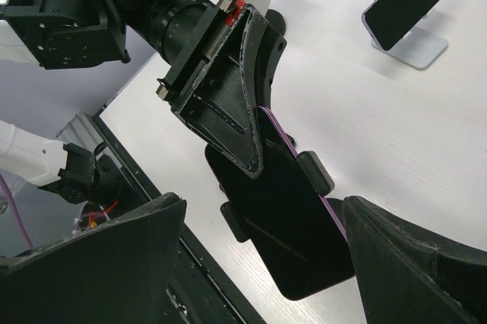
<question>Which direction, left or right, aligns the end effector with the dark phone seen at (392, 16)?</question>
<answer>Right.</answer>
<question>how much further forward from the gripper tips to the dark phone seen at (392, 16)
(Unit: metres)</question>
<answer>About 0.35 metres.</answer>
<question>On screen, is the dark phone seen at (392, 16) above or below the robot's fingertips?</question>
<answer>Above.</answer>
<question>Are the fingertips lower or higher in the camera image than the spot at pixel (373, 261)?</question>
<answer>Higher.</answer>
